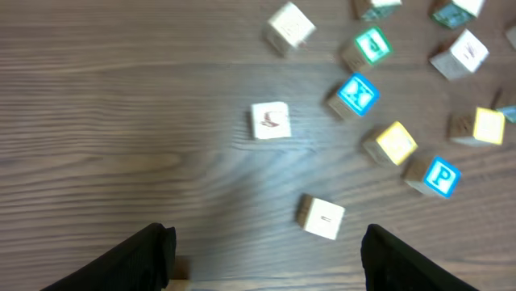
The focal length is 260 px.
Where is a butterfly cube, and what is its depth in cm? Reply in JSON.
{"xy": [357, 96], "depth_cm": 24.3}
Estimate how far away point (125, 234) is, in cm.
24.2
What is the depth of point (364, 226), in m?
0.27
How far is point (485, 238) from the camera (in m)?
0.28
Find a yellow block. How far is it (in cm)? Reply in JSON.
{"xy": [398, 145], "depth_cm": 24.5}
